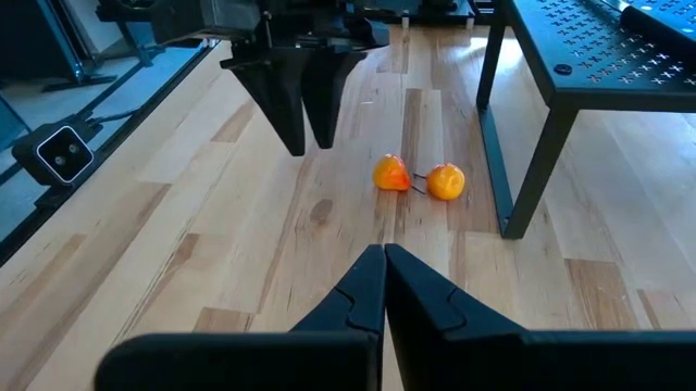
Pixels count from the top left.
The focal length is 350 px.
### Tell me which of the surface at (497, 291) and the surface at (482, 28) is more distant from the lens.
The surface at (482, 28), it's more distant.

### Please report the distance between the lens and the surface at (371, 216).
Looks like 12.1in.

### Which one is more distant from the lens: the surface at (678, 358) or the surface at (293, 184)?
Probably the surface at (293, 184).

### Distance of the surface at (246, 279) from the lens?
Estimated at 10.6in.

### Distance from the surface at (100, 123) to the surface at (246, 279)?
Best guess: 10.8in.

